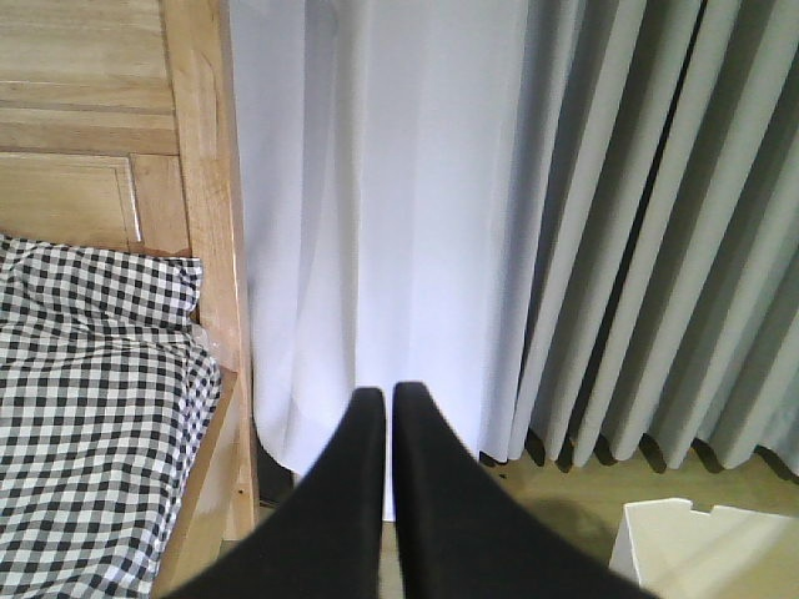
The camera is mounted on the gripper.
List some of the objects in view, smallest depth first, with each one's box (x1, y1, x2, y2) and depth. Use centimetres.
1. black white checkered bedding: [0, 235, 221, 598], 69.6 cm
2. white box: [610, 498, 799, 599], 74.4 cm
3. wooden bed frame: [0, 0, 257, 594], 78.8 cm
4. white sheer curtain: [231, 0, 799, 473], 107.1 cm

